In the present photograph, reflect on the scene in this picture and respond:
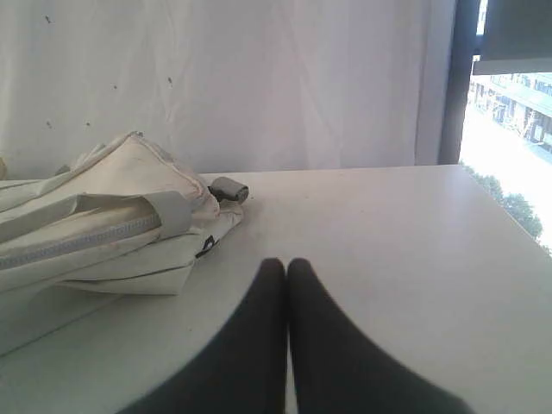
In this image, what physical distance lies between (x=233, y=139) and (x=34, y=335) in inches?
18.53

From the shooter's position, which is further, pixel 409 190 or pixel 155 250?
pixel 409 190

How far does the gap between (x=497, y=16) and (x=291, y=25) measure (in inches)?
16.18

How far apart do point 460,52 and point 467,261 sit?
409 millimetres

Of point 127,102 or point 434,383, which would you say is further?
point 127,102

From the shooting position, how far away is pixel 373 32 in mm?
706

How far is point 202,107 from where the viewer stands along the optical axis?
0.75 metres

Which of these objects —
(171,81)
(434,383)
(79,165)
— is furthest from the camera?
(171,81)

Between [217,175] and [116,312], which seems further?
[217,175]

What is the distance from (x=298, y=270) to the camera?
112 millimetres

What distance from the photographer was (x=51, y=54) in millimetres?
716

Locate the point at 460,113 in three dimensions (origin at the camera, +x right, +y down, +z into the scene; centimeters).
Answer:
(33.6, -13.5, 77.9)

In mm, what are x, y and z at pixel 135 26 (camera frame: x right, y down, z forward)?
(-226, -262, 694)

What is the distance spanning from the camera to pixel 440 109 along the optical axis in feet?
2.54

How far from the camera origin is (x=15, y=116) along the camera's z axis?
757 mm

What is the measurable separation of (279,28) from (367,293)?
45.7 centimetres

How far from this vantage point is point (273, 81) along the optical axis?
0.74 m

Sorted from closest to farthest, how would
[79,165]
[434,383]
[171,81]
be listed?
[434,383] → [79,165] → [171,81]

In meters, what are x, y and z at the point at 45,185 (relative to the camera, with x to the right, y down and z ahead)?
(-0.275, -0.003, 0.512)

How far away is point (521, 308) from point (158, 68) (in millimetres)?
622

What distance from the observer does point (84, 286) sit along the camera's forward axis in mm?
372

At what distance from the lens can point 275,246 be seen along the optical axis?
54.0cm

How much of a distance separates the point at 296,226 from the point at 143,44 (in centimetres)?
40.0
